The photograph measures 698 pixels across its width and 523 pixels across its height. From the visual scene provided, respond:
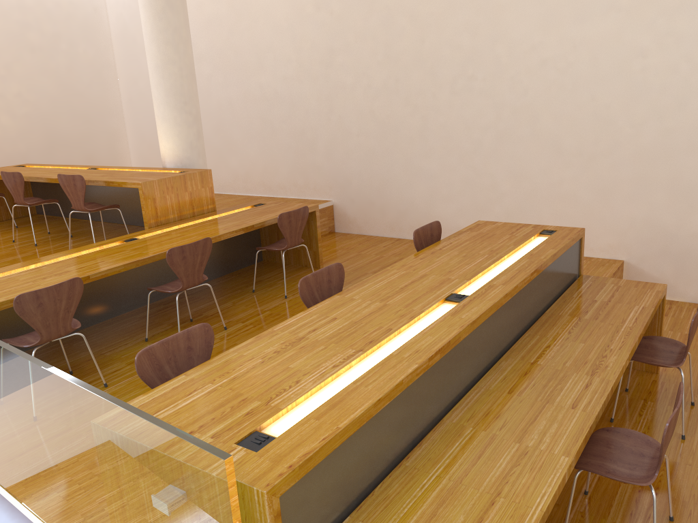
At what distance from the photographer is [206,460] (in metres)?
1.49

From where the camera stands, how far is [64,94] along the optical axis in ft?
26.3

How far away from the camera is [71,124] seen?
812cm

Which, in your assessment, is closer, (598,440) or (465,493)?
(465,493)

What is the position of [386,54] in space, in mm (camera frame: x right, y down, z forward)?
(376, -2103, 6126)

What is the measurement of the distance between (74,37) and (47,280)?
5.68 metres

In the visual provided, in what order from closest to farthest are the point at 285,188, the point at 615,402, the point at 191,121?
the point at 615,402
the point at 191,121
the point at 285,188

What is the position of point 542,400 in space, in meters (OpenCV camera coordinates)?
(0.82, 0.58, 2.54)

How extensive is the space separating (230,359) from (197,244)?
5.86 ft

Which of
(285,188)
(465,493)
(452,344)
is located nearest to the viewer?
(465,493)

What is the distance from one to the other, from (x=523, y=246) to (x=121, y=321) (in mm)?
3013

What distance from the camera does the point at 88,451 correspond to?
1957 mm

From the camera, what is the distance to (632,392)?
147 inches

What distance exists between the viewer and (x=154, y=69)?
557 cm

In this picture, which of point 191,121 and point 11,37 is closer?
point 191,121

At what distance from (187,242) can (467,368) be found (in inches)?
98.0

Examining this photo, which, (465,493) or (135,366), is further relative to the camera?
(135,366)

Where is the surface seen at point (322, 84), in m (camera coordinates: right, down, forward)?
(-0.30, -1.95, 6.66)

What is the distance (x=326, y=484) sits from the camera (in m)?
1.83

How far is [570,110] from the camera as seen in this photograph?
5.26 metres

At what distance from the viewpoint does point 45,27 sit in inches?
303

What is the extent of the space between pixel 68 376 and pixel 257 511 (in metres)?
0.79

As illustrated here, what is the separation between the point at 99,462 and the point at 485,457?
1316 millimetres
